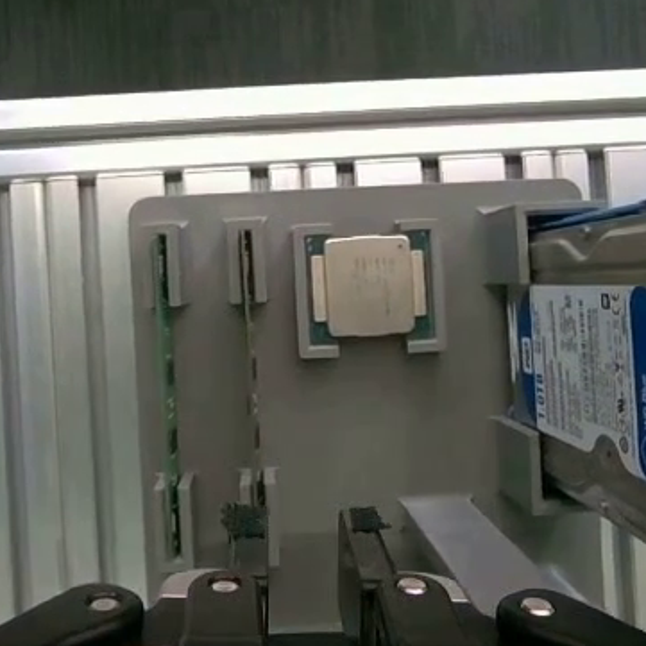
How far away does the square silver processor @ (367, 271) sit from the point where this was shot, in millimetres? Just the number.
306
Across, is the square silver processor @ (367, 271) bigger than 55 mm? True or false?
False.
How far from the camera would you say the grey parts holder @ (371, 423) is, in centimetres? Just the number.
31.7
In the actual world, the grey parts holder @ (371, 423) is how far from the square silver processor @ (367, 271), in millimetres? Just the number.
69
